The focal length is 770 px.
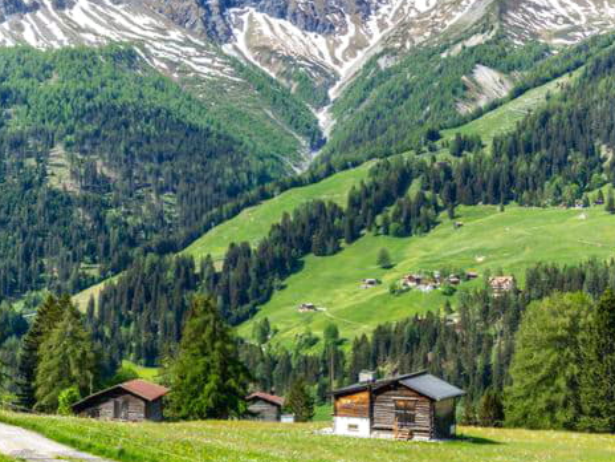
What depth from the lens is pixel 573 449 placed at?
74.7 meters

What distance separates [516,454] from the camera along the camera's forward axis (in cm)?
6972

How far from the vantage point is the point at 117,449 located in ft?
149

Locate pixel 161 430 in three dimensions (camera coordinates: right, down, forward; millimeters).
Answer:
(-12252, 16735, 63377)

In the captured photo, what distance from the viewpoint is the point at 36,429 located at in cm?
5083

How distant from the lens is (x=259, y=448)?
58984mm

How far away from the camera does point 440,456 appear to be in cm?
6718

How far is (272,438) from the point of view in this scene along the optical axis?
223 ft

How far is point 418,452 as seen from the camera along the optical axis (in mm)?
69513

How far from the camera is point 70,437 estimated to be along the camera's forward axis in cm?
4833

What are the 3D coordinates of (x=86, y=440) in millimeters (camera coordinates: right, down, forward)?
(-13973, 13254, 47875)

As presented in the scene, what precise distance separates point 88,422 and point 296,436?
22483 mm

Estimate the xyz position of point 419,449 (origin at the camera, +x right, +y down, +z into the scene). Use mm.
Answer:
(10539, 20608, 71757)
